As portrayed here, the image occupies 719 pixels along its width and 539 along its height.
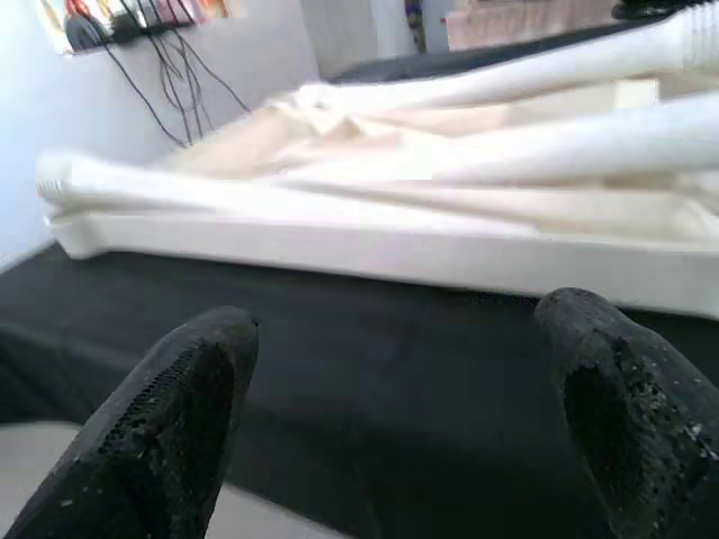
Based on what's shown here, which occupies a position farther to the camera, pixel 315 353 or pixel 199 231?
pixel 199 231

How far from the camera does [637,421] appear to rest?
6.6 centimetres

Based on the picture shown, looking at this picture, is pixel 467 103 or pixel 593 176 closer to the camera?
pixel 593 176

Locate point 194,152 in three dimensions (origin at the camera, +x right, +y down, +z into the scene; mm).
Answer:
(-176, -120, 486)

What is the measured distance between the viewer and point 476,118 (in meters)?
0.423

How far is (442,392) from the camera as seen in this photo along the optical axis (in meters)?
0.191

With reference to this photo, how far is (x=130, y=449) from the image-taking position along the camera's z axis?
0.058m

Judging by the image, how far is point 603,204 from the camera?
0.235 meters

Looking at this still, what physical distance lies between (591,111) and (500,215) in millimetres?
207

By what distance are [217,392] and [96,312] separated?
0.277 m

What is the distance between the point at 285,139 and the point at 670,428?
52.8cm

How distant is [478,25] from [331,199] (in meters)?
1.380

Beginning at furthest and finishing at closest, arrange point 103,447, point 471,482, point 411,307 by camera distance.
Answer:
point 411,307 > point 471,482 > point 103,447

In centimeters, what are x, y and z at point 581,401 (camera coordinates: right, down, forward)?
(3.9, 2.4, 8.1)

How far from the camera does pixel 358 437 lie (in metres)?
0.188

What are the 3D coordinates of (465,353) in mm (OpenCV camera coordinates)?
(48, 40, 205)

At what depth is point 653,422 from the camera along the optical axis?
6.3 cm

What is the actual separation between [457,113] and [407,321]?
28.2 cm

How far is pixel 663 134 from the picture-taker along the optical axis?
8.55 inches

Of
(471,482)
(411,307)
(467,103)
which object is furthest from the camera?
(467,103)

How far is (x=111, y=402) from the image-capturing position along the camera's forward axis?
2.48 inches

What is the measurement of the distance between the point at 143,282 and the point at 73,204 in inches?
4.13

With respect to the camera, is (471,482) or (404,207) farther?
(404,207)
